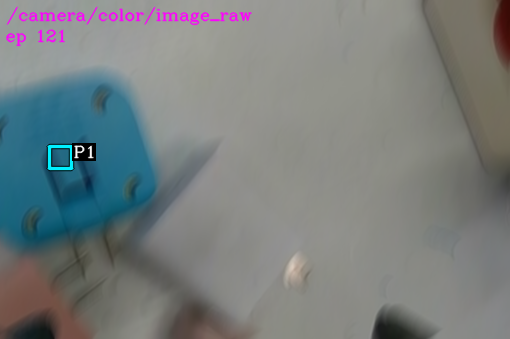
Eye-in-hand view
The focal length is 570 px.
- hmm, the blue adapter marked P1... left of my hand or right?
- Left.
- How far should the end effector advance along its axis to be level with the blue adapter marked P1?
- 81 millimetres.
